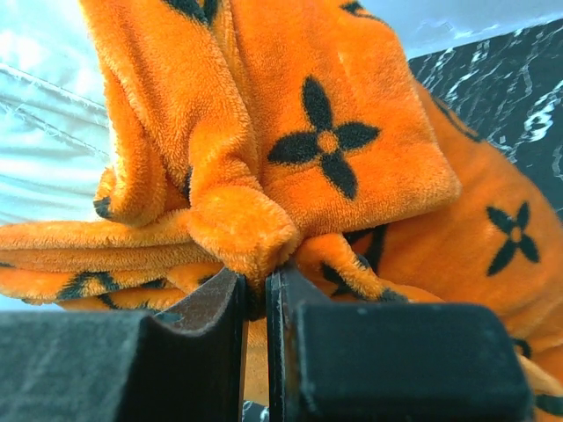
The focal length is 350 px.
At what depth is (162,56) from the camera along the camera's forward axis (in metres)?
0.146

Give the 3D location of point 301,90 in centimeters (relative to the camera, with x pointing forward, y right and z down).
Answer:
(17.4, 1.0, -6.2)

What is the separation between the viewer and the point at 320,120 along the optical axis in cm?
17.5

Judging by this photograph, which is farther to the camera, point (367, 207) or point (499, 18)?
point (499, 18)

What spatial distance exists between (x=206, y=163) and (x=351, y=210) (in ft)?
0.228

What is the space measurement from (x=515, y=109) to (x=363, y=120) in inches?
16.90

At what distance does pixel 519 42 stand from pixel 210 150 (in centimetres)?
61.9

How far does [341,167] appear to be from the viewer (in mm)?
170

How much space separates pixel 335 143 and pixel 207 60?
0.071m

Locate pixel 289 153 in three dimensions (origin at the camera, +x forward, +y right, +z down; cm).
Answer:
(17.3, 0.4, -3.0)

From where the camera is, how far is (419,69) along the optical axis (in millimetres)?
680

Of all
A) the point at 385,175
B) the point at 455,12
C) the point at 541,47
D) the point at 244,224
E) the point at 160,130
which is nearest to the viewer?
the point at 244,224

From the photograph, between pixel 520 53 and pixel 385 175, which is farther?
pixel 520 53

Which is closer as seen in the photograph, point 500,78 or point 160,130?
point 160,130

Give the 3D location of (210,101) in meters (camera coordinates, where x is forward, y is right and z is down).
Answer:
(0.146, -0.030, -0.048)

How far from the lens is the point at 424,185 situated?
16.8 cm

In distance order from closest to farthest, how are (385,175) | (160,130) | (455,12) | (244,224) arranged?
(244,224) → (160,130) → (385,175) → (455,12)

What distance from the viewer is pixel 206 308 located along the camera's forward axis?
0.085m

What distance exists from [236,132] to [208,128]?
0.041 ft

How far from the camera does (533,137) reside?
1.441 ft

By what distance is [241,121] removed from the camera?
145mm

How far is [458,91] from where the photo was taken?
0.575 meters

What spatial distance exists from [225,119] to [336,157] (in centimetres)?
5.8
